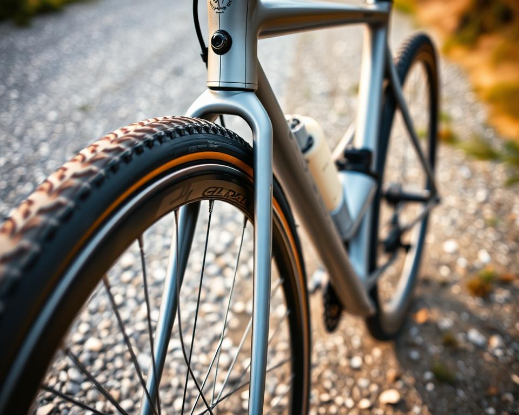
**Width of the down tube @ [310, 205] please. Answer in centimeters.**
I'd put it at 4.0 centimeters.

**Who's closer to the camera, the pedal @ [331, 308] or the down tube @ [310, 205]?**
The down tube.

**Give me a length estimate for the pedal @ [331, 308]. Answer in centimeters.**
Probably 9.2 centimeters.

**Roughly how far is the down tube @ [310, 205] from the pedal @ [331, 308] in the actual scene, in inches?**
11.1 inches

